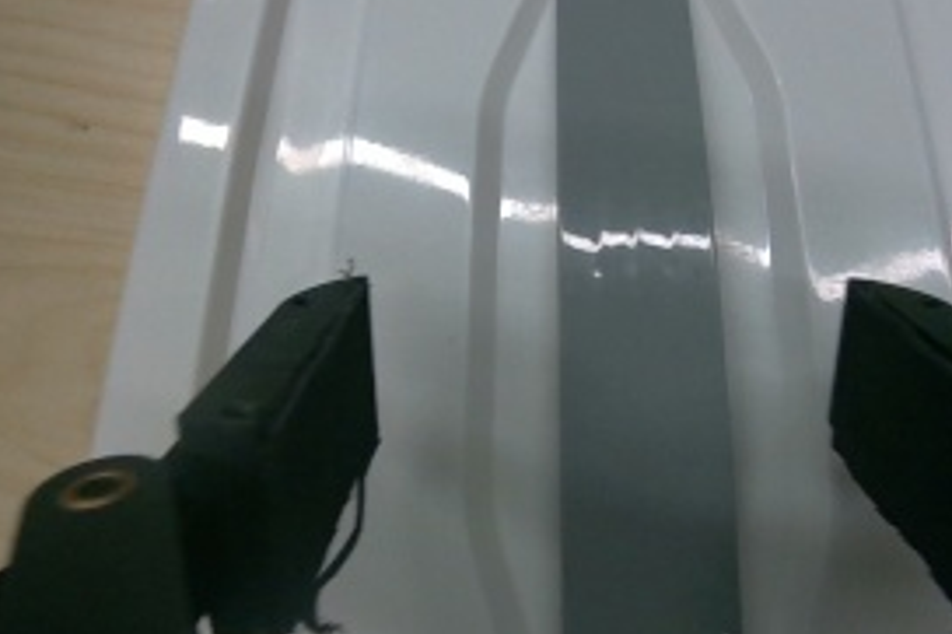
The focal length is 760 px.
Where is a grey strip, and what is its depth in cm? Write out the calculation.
Position in the image: (649, 565)
Edges: (560, 337), (718, 333)
Size in pixels = √((718 − 560)² + (337 − 333)²) = 158 px
True size ≈ 2.7 cm
Distance = focal length × true size / size in pixels = 760 × 2.7 / 158 = 13.0 cm
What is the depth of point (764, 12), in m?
0.150
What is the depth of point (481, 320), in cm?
13.5
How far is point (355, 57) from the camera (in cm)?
15.6
